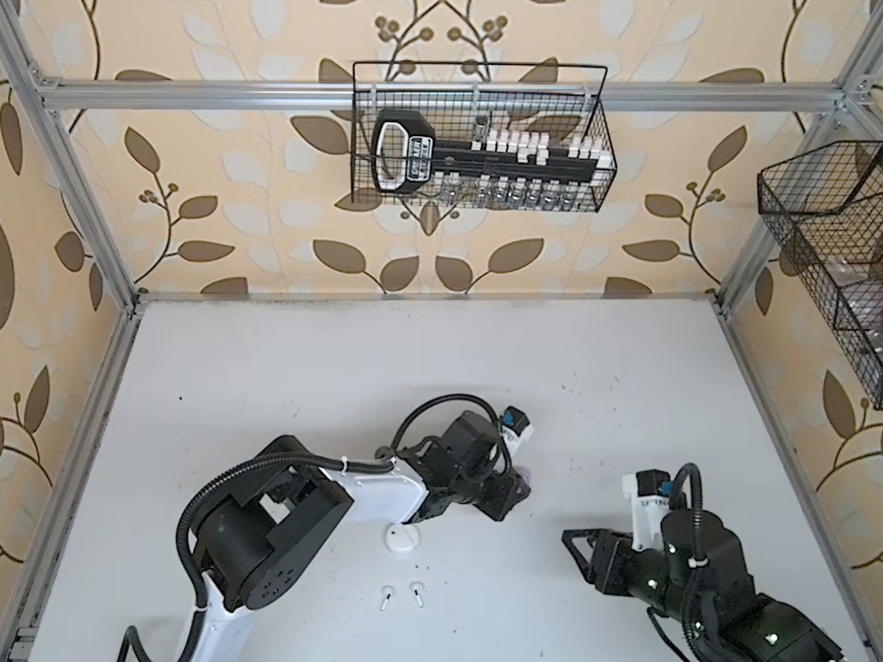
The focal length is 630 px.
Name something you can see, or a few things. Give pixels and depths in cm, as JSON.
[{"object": "black tool rack with handle", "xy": [407, 154], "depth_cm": 84.7}]
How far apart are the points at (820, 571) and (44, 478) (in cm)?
116.9
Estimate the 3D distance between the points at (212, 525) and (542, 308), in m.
0.850
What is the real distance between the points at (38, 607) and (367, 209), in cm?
80.0
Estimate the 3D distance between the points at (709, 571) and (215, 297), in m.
0.978
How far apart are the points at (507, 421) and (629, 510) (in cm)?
19.6
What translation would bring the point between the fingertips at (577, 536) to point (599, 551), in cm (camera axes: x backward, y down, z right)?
8.7, -0.8, -0.2
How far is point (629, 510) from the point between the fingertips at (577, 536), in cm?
10.3
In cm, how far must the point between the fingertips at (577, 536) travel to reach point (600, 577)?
10.8
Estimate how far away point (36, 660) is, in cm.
82.5
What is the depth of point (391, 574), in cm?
89.2
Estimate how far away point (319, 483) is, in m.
0.569
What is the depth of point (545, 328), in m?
1.211
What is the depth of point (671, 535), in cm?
61.1
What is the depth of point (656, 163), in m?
1.033
